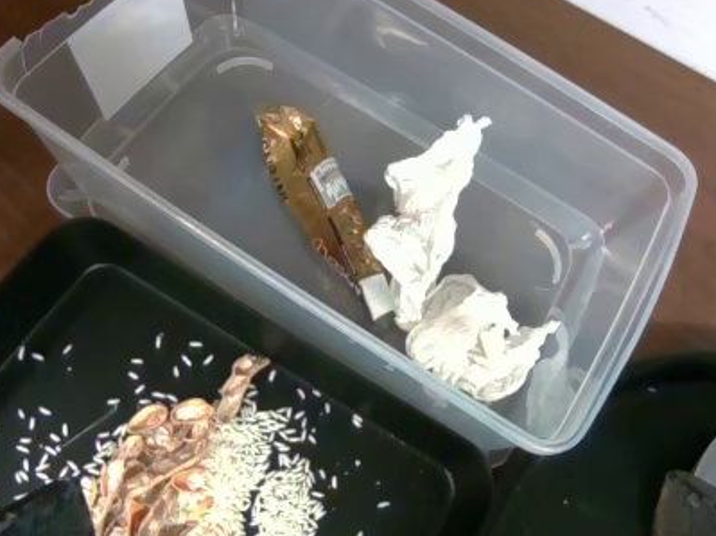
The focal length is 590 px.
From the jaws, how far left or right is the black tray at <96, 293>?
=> 16.3 centimetres to the left
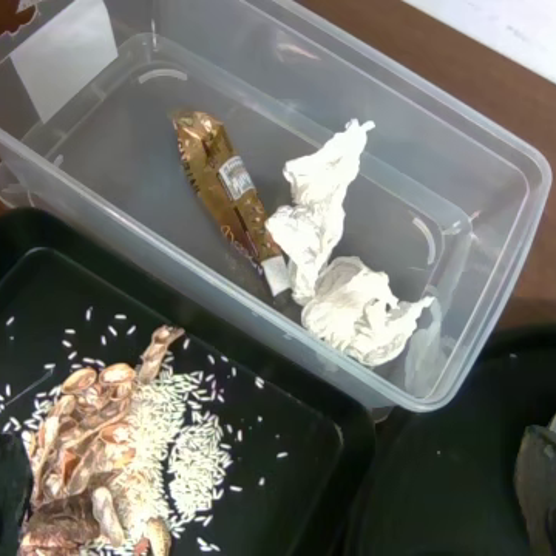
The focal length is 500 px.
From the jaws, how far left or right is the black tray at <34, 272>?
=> 16.3 centimetres to the left
